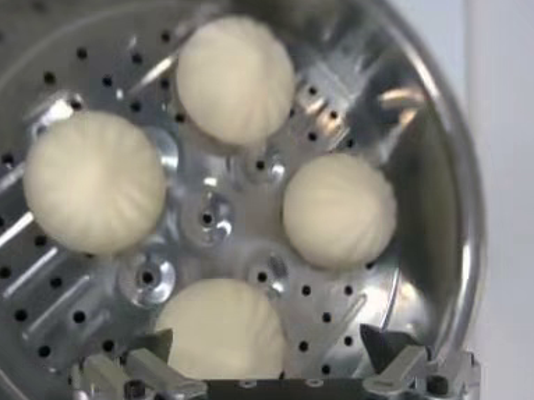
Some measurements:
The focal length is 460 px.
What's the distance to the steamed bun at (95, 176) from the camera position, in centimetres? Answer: 23.3 centimetres.
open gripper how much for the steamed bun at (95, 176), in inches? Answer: 2.9 inches.
